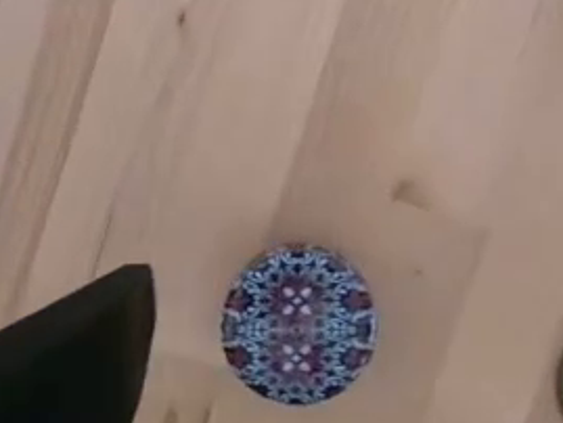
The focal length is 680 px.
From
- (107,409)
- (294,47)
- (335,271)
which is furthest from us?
(294,47)

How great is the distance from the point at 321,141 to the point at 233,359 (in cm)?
9.9

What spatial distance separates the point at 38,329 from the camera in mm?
83

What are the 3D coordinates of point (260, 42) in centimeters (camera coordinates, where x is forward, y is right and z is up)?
(29.2, -0.8, 7.3)

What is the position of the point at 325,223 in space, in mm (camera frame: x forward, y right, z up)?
(301, 20, -5)

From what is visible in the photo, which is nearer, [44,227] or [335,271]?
[335,271]

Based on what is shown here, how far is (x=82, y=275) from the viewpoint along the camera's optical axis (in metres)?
0.305

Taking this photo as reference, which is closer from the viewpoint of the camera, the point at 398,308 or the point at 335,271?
the point at 335,271

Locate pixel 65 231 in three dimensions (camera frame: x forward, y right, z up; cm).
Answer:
(30.3, -9.3, -0.8)

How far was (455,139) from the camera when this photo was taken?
29.6 centimetres

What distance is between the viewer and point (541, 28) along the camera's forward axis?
0.953 ft

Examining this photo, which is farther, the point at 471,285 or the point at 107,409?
the point at 471,285

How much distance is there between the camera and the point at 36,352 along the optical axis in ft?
0.250

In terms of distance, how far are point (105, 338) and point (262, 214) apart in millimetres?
213

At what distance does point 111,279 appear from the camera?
102 millimetres

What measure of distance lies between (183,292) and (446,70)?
5.97 inches

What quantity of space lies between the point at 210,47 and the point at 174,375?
0.146 metres

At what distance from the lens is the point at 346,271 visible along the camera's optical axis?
0.870 feet

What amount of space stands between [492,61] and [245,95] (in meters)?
0.110

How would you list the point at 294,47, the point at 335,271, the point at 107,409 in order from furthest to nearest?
the point at 294,47, the point at 335,271, the point at 107,409

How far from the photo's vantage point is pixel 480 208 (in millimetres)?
300

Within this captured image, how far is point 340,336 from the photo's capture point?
0.264 meters

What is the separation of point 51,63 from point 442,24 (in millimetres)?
169
